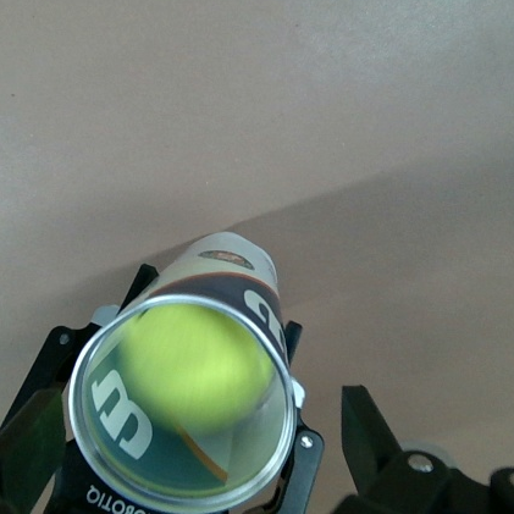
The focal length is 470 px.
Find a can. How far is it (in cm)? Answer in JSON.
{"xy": [173, 465], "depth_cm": 17.6}
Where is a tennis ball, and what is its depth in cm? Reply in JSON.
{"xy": [198, 372], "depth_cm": 18.9}
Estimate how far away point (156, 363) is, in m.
0.188
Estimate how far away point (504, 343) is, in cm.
36.4
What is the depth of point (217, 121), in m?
0.337
